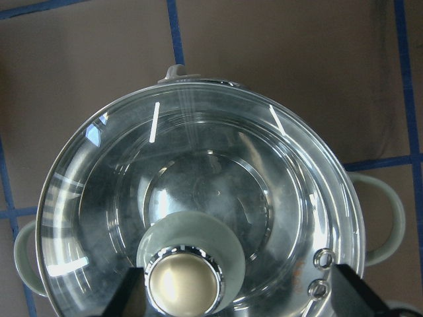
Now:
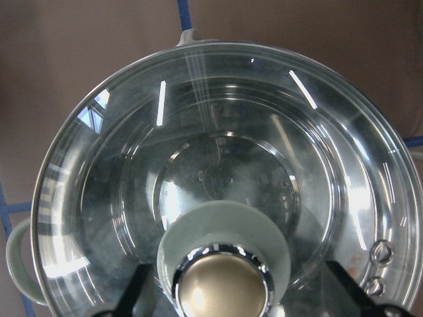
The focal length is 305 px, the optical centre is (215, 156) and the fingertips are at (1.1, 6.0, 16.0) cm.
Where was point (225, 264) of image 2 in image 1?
[188, 262]
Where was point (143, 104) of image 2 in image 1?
[137, 125]
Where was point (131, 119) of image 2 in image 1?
[127, 136]
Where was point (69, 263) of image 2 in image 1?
[67, 264]
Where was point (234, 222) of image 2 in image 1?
[199, 229]
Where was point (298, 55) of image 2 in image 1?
[264, 97]
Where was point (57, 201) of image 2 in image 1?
[59, 207]
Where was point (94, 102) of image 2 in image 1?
[95, 122]
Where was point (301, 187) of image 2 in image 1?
[274, 201]
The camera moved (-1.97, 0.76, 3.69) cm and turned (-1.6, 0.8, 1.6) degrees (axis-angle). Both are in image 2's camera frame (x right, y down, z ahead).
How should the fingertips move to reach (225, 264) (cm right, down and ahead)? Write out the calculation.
Same point in image 1: (188, 262)
Lens distortion: small
Without the rotation = (188, 262) rotated by (1.6, -0.8, -1.6) degrees = (187, 253)
Parallax in x = 187 - 225 = -38 px
Pixels from centre = 187 - 215 = -28 px
Depth = (focal length * move right - pixels from centre * move ahead) / parallax = (305 * (-1.97) - (-28) * 3.69) / (-38) = (-600.85 - (-103.32)) / (-38) = -497.53 / (-38) = 13.1 cm
Right of the camera = (x - centre x) * depth / focal length = (225 - 215) * 13.1 / 305 = 0.4 cm
Down from the camera = (y - centre y) * depth / focal length = (264 - 156) * 13.1 / 305 = 4.6 cm
Offset = (right, down, depth) - fingertips = (0.4, 4.6, 13.1) - (1.1, 6.0, 16.0) = (-0.7, -1.4, -2.9) cm
If I closed now, would that point be between the fingertips? maybe
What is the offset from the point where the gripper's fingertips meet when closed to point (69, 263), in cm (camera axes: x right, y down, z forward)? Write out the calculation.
Same point in image 1: (67, 264)
Lens distortion: small
Without the rotation = (67, 264) rotated by (1.6, -0.8, -1.6) degrees = (66, 259)
Parallax in y = 259 - 263 = -4 px, too small to triangulate
Estimated depth ~ 20.3 cm
Right of the camera = (x - centre x) * depth / focal length = (69 - 215) * 20.3 / 305 = -9.7 cm
Down from the camera = (y - centre y) * depth / focal length = (263 - 156) * 20.3 / 305 = 7.1 cm
Offset = (right, down, depth) - fingertips = (-9.7, 7.1, 20.3) - (1.1, 6.0, 16.0) = (-10.8, 1.1, 4.3) cm
If I closed now, would that point be between the fingertips? no
